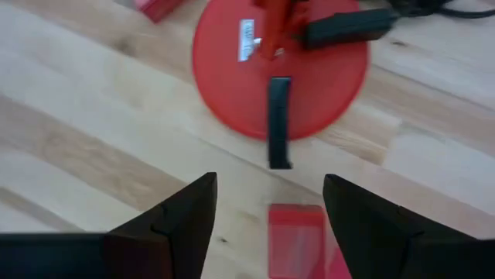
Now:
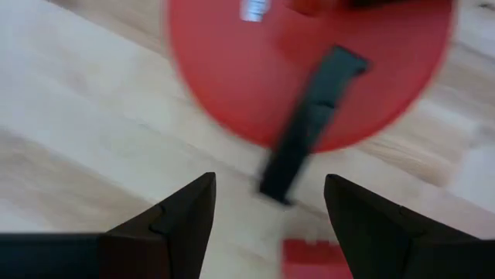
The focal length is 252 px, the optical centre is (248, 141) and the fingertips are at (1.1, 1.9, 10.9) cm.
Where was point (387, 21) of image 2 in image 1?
[325, 57]
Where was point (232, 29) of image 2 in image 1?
[232, 67]
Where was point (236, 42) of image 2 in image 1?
[234, 74]
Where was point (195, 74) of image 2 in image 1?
[209, 93]
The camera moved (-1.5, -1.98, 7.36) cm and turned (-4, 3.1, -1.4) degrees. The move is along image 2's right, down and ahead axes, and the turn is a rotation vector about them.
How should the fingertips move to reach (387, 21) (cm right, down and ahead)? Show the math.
Match in image 1: (325, 57)
Lens distortion: small
Corrected for the turn = (325, 57) rotated by (4, -3.1, 1.4) degrees = (314, 40)
Shift in x = 314 - 387 = -73 px
Pixels from centre = 314 - 248 = 66 px
Depth = (focal length * move right - pixels from centre * move ahead) / shift = (252 * (-1.5) - 66 * 7.36) / (-73) = (-378 - 485.76) / (-73) = -863.76 / (-73) = 11.8 cm
Right of the camera = (x - centre x) * depth / focal length = (387 - 248) * 11.8 / 252 = 6.5 cm
Down from the camera = (y - centre y) * depth / focal length = (21 - 141) * 11.8 / 252 = -5.6 cm
From the fingertips = (right, down, depth) - fingertips = (6.5, -5.6, 11.8) - (1.1, 1.9, 10.9) = (5.4, -7.5, 0.9) cm
Between the fingers? no
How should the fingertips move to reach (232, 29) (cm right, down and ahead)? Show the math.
Match in image 1: (232, 67)
Lens distortion: small
Corrected for the turn = (232, 67) rotated by (4, -3.1, 1.4) degrees = (220, 46)
Shift in y = 46 - 29 = 17 px
Pixels from centre = 46 - 141 = -95 px
Depth = (focal length * move down - pixels from centre * move ahead) / shift = (252 * (-1.98) - (-95) * 7.36) / 17 = (-498.96 - (-699.2)) / 17 = 200.24 / 17 = 11.8 cm
Right of the camera = (x - centre x) * depth / focal length = (232 - 248) * 11.8 / 252 = -0.7 cm
Down from the camera = (y - centre y) * depth / focal length = (29 - 141) * 11.8 / 252 = -5.2 cm
From the fingertips = (right, down, depth) - fingertips = (-0.7, -5.2, 11.8) - (1.1, 1.9, 10.9) = (-1.8, -7.1, 0.9) cm
Between the fingers? no
